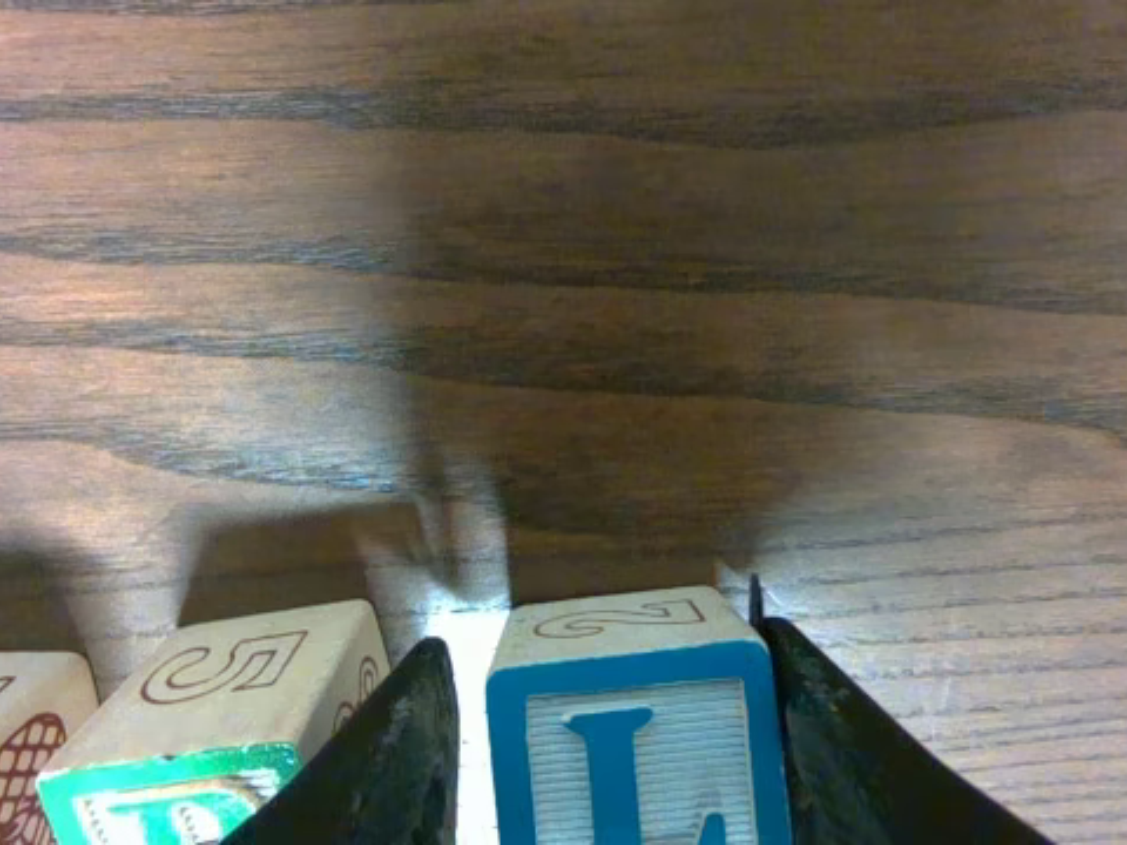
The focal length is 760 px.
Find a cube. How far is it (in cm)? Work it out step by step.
Pixel: (628, 693)
Opposite edges: (492, 738), (775, 711)
Span in the image = sqrt((775 - 492)^2 + (738 - 711)^2) = 284 px
Real span ≈ 3.1 cm
Depth = focal length * real span / span in the image = 760 * 3.1 / 284 = 8.3 cm
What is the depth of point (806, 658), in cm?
8.1
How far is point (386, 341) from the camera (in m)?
0.10
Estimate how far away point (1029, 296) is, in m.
0.10
